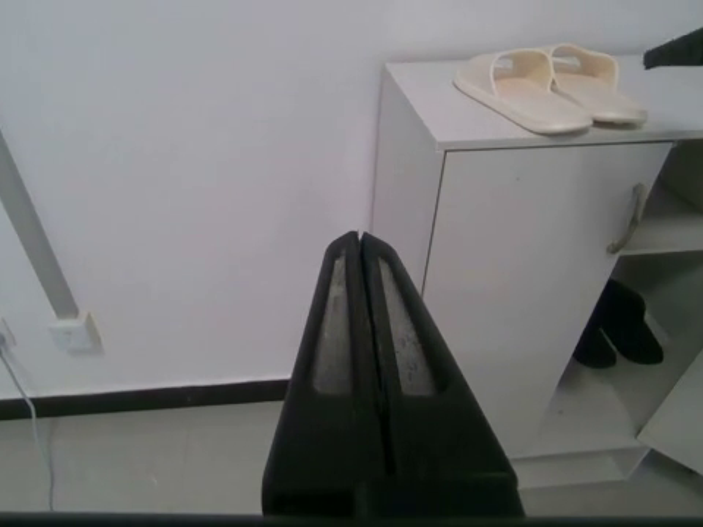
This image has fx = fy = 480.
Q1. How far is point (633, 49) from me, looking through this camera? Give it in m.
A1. 0.704 metres

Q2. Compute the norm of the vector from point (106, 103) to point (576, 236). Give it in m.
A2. 0.597 metres

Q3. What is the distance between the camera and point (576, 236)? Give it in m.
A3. 0.533 metres

